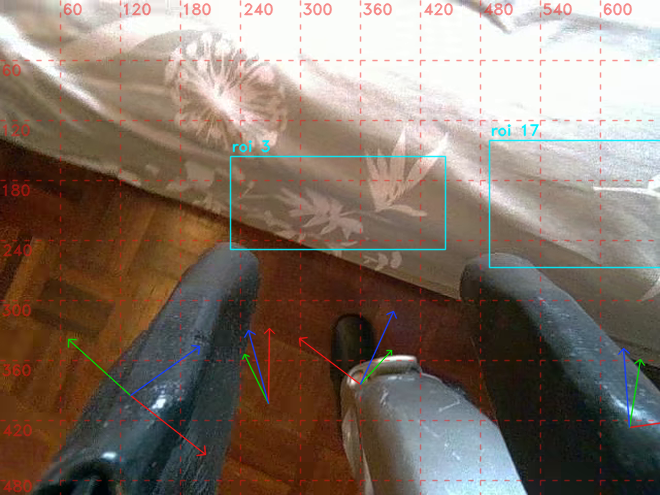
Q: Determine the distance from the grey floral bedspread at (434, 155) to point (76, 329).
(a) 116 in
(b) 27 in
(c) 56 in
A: (b) 27 in
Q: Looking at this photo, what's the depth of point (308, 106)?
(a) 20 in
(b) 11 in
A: (b) 11 in
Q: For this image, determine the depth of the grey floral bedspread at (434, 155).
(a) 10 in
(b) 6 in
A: (a) 10 in
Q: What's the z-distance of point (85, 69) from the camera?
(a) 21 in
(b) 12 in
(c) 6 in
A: (b) 12 in
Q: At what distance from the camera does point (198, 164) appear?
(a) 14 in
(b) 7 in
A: (a) 14 in
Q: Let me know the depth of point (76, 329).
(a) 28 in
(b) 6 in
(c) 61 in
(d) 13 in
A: (a) 28 in
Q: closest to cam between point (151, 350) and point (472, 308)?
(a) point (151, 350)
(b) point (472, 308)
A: (a) point (151, 350)
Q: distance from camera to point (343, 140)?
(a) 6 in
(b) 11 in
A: (b) 11 in
